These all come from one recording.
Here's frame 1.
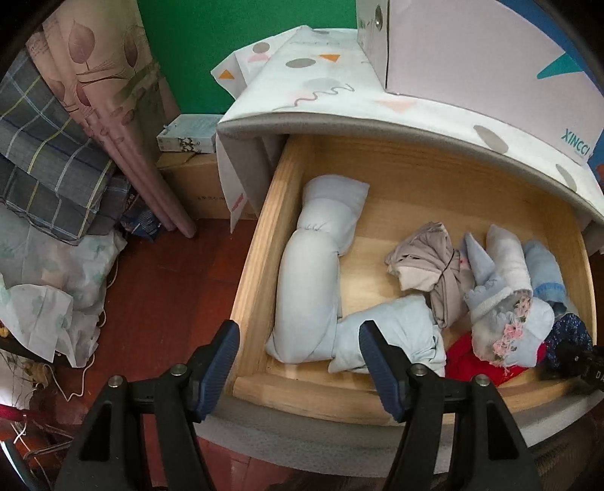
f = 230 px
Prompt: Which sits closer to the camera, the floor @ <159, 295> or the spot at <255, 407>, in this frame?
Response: The spot at <255, 407>

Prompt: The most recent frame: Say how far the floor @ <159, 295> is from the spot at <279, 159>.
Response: 0.597 meters

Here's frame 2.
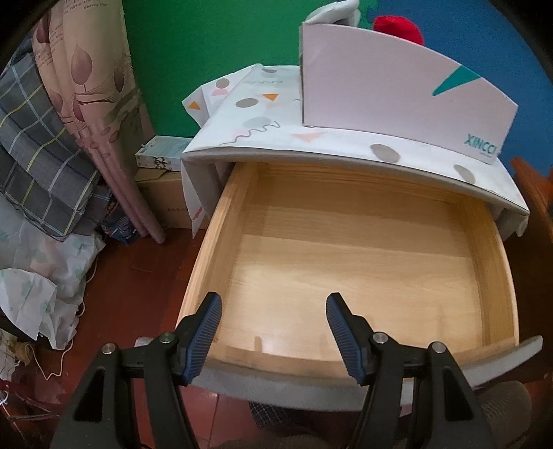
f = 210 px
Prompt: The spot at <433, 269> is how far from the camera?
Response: 0.247 meters

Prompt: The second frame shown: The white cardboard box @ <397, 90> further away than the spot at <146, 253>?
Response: No

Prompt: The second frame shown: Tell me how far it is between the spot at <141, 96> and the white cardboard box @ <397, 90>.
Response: 0.671 meters

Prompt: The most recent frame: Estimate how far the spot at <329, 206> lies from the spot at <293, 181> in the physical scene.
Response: 0.076 meters

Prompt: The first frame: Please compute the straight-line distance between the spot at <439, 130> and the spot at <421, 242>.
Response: 0.109 meters

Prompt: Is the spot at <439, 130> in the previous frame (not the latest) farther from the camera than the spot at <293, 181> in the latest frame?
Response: No

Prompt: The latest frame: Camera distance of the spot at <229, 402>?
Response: 0.430 meters

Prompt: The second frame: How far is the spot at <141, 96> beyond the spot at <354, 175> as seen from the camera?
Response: 0.125 meters

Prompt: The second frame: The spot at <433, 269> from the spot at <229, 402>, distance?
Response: 0.555 meters

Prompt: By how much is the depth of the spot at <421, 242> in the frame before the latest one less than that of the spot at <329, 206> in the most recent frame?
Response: 0.126 meters

